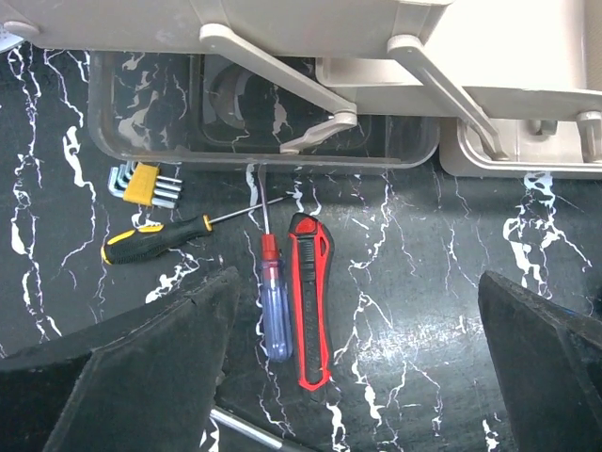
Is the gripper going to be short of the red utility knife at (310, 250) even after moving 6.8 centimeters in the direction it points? yes
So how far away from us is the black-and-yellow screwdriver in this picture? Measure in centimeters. approximately 31.8 centimeters
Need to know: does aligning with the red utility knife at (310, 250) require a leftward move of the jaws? yes
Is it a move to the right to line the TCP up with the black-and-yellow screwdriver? no
